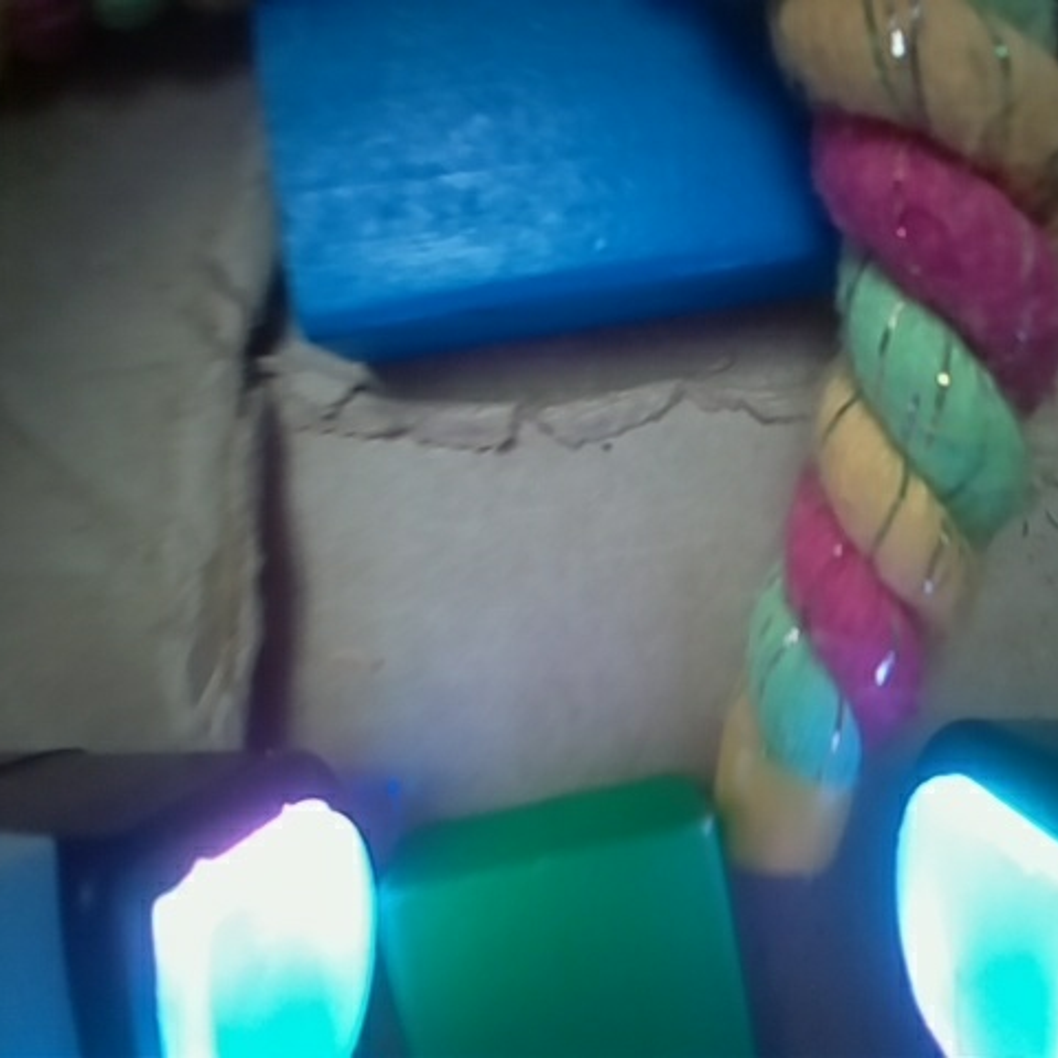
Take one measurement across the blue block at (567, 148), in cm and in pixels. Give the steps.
Actual span ≈ 4.1 cm
Endpoints: (273, 188), (800, 118)
Span in the image = √((800 - 273)² + (188 - 118)²) = 532 px
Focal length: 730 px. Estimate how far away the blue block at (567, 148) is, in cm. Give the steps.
Distance = focal length · actual span / span in the image = 730 · 4.1 / 532 = 5.6 cm
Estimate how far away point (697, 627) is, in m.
0.062
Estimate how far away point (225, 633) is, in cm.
6.3
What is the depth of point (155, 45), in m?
0.066
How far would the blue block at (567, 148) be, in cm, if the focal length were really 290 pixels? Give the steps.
Distance = focal length · actual span / span in the image = 290 · 4.1 / 532 = 2.2 cm
